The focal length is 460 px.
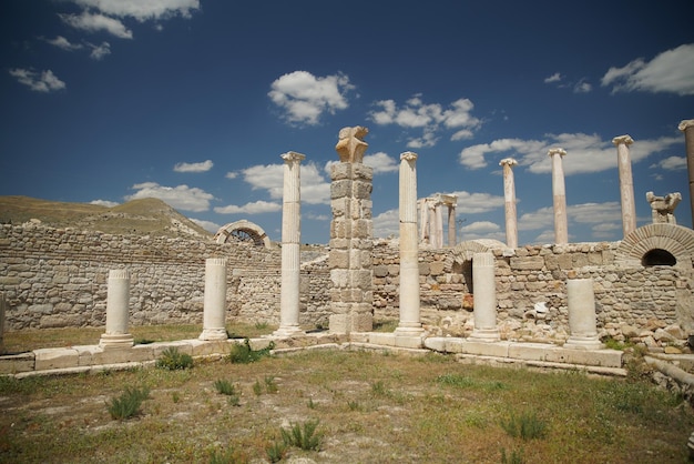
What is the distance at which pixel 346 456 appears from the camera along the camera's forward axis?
16.4ft

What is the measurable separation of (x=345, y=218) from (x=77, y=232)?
9850 mm

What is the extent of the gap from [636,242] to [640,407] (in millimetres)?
9615

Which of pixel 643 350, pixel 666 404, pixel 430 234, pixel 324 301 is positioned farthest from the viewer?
pixel 430 234

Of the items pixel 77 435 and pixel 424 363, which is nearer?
pixel 77 435

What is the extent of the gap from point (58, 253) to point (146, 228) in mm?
38285

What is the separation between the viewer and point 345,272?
13.0m

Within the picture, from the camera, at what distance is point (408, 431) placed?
5758 millimetres

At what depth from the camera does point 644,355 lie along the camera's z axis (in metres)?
9.09

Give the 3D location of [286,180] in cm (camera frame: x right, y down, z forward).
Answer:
(-169, -144, 1291)

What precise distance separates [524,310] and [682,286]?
14.2 ft

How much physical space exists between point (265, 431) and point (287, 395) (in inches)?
74.2

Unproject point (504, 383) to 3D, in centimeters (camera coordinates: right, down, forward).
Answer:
(277, 265, 811)

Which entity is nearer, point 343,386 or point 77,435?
point 77,435

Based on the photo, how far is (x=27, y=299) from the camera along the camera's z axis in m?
14.9

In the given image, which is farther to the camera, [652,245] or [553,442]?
[652,245]

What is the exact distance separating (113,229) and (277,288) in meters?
34.2

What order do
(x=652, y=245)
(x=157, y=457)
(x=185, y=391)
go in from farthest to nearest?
(x=652, y=245), (x=185, y=391), (x=157, y=457)

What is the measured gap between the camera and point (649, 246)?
14070 mm

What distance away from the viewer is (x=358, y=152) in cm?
1345

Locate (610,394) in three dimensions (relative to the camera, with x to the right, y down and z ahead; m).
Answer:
(4.06, 2.50, 7.12)

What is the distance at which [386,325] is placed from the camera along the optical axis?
15133mm

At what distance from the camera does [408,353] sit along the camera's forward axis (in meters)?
11.3
